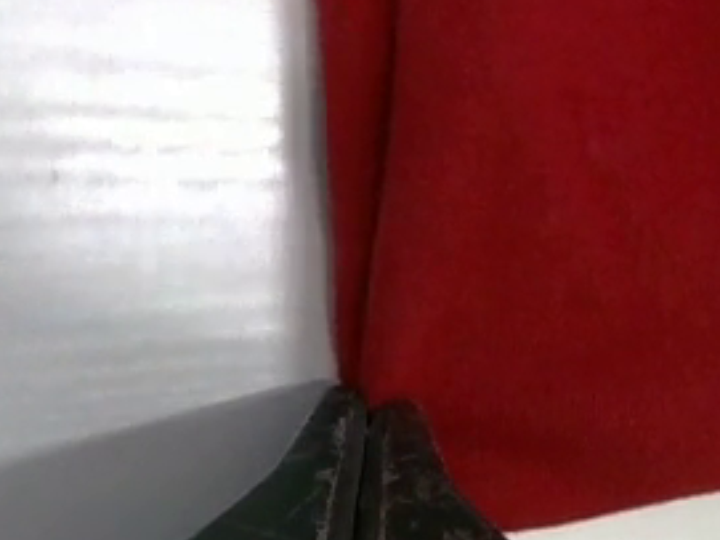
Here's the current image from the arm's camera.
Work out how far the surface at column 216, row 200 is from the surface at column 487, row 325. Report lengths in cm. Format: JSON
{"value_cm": 4.5}

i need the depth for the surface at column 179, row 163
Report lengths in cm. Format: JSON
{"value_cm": 13.7}

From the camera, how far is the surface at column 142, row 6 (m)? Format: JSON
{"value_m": 0.134}

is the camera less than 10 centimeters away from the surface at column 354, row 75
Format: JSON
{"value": false}

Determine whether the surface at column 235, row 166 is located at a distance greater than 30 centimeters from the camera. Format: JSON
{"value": false}

